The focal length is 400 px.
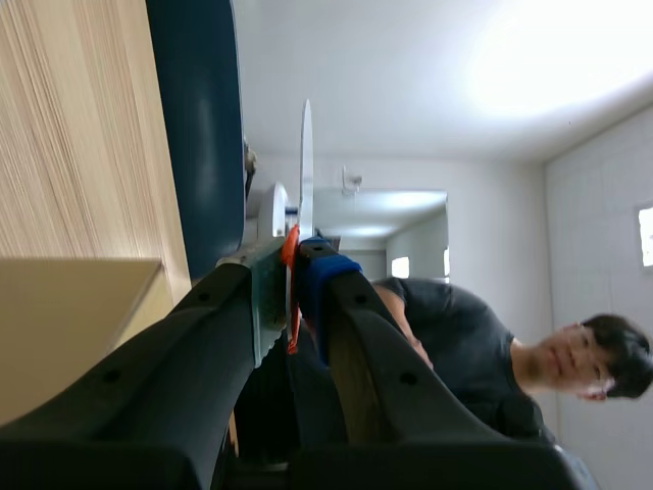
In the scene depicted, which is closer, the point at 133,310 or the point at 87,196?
the point at 133,310

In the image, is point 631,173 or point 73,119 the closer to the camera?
point 73,119

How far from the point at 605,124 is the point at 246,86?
1.886 m

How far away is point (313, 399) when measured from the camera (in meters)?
0.859

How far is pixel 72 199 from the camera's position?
0.293 m

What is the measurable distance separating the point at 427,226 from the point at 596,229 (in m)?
1.075

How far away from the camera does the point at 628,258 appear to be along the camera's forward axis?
6.559 feet

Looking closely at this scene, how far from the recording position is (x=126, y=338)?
0.160 meters

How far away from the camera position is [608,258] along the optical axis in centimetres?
212.5

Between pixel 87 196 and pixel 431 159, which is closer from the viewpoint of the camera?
pixel 87 196

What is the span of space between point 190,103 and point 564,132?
2.313 meters

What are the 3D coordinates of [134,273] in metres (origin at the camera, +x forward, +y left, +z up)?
(0.189, 0.094, -0.015)

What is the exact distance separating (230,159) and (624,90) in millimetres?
1997

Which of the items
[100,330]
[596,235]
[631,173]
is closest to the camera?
[100,330]

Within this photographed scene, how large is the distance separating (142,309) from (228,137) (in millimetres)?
446

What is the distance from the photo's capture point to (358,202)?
9.296 feet

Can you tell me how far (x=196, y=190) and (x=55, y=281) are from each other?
0.394 meters

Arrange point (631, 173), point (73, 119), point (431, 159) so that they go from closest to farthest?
1. point (73, 119)
2. point (631, 173)
3. point (431, 159)

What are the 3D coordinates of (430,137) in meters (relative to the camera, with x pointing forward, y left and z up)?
(2.341, -0.572, 0.617)

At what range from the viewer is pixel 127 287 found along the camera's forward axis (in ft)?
0.590

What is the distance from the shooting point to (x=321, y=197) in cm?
275.1

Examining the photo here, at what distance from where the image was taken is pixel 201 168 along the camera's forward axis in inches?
21.92

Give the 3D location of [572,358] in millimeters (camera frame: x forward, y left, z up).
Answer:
(872, -531, -257)
